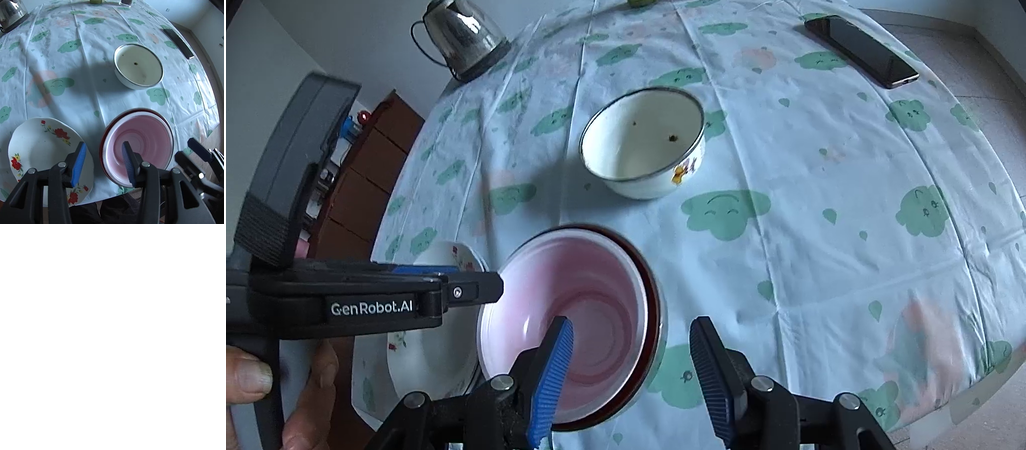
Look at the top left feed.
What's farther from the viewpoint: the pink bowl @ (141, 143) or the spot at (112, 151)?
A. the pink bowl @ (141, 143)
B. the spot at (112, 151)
A
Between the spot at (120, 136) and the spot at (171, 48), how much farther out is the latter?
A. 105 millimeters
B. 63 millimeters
A
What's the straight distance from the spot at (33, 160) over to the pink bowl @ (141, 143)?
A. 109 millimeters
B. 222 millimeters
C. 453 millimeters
B
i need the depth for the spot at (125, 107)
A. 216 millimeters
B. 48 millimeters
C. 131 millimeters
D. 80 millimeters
A
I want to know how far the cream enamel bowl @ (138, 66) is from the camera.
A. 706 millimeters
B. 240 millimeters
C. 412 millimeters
B
